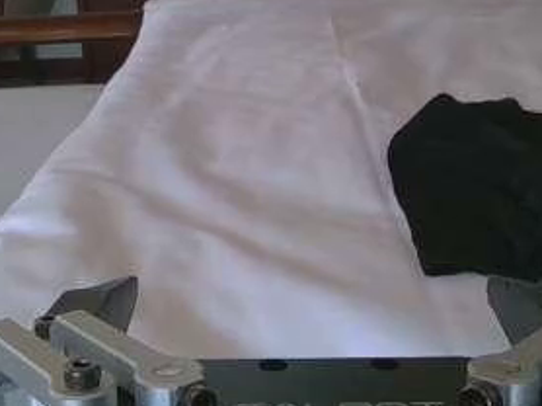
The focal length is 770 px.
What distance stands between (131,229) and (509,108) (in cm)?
36.4

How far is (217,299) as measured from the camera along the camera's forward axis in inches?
17.09

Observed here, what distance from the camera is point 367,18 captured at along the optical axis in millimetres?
1189

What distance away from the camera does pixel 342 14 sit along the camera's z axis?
48.49 inches

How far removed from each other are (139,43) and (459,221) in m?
0.86

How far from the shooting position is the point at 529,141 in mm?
637

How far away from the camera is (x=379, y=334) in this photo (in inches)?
15.30

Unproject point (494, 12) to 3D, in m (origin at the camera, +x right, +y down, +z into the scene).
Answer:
(0.360, -0.306, 1.210)

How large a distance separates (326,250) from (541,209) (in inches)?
5.18

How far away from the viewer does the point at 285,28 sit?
1.15 m

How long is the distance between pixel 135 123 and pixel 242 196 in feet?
0.76

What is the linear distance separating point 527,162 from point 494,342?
0.619ft

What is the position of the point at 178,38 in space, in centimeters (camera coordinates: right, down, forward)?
(-14.5, -25.9, 118.8)

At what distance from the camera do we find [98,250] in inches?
19.27

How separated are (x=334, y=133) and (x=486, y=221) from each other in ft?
0.72

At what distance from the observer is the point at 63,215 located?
547mm

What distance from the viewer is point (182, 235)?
1.668 feet

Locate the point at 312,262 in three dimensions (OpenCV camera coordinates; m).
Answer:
(0.025, 0.034, 0.457)

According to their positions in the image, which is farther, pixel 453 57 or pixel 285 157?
pixel 453 57
